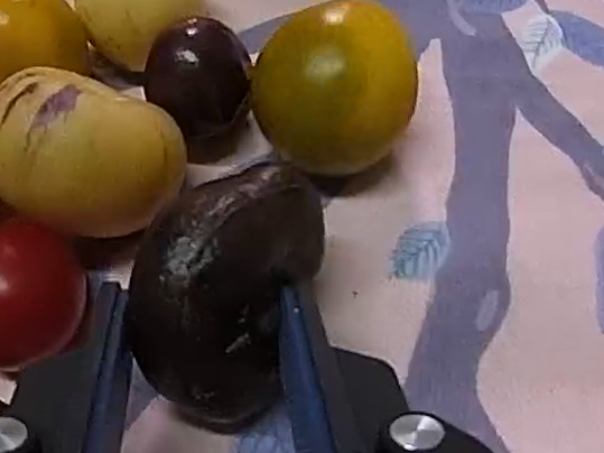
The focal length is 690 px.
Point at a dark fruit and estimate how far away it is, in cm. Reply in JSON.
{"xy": [226, 290], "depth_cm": 11.2}
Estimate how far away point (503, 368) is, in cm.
12.8
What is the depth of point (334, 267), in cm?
15.0
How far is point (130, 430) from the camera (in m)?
0.132
